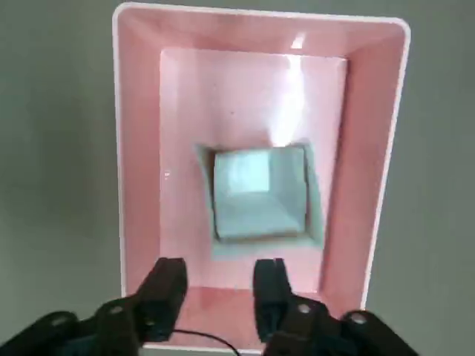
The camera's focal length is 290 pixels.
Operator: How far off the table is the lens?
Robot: Approx. 13.7 inches
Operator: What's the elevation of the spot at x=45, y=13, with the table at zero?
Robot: Approx. 0.0 inches
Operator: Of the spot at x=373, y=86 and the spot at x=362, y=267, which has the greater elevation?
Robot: The spot at x=362, y=267
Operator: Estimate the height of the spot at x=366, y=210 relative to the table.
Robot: Approx. 3.2 inches
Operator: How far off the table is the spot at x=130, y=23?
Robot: Approx. 3.3 inches
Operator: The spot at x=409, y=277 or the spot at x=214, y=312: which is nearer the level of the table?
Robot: The spot at x=409, y=277
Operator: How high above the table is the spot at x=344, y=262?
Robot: Approx. 2.1 inches
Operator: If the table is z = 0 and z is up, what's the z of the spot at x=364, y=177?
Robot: Approx. 2.7 inches
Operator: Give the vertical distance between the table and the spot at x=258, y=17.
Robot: Approx. 3.8 inches
